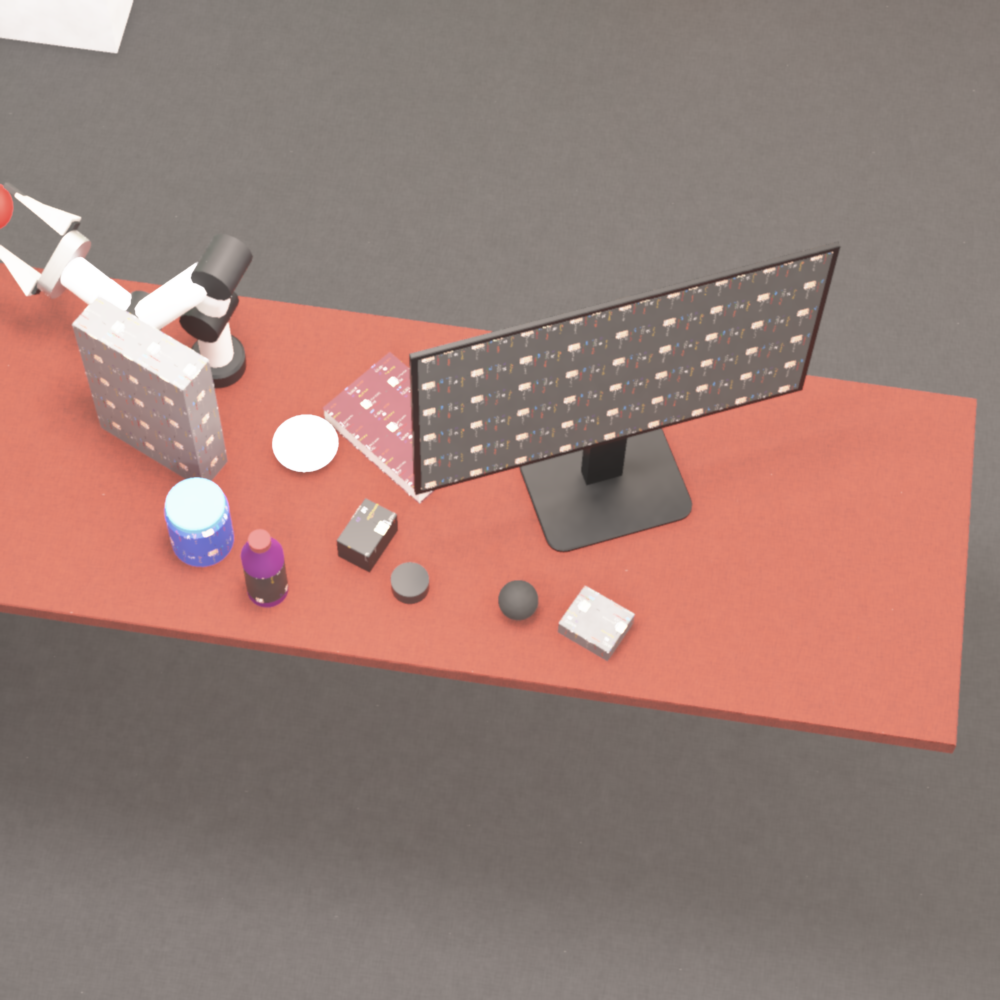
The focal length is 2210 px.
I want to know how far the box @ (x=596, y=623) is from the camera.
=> 10.0 feet.
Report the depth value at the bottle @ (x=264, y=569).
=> 9.8 feet.
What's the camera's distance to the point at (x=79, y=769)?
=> 12.4 feet.
